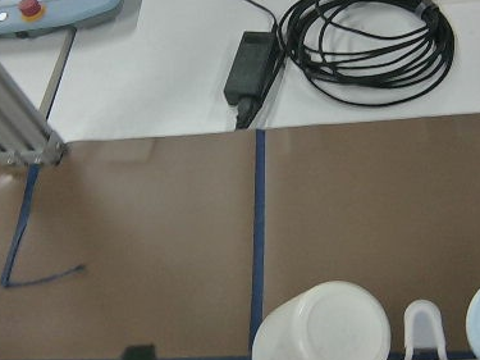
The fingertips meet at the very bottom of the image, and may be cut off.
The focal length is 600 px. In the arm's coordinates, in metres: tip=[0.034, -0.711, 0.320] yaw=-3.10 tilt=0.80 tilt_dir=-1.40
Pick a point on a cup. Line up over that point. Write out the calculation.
Cup: at (323, 343)
Where the gripper would land: below the picture
Error right in the picture ≈ -0.018 m
Error up in the picture ≈ 0.064 m
Picture right, in the arm's axes = (cos(yaw), sin(yaw)) = (cos(-3.10), sin(-3.10)) = (-0.999, -0.042)
Picture up, in the arm's axes = (-sin(yaw), cos(yaw)) = (0.042, -0.999)
Move = error right · picture right + error up · picture up = -0.018 · (-0.999, -0.042) + 0.064 · (0.042, -0.999) = (0.021, -0.063) m
Goal = tip + move = (0.034, -0.711) + (0.021, -0.063) = (0.055, -0.774) m
Length of the move = √(0.021² + (-0.063)²) = 0.066 m
Lined up before moving (within 0.02 m)? 0.066 ≥ 0.02, so no
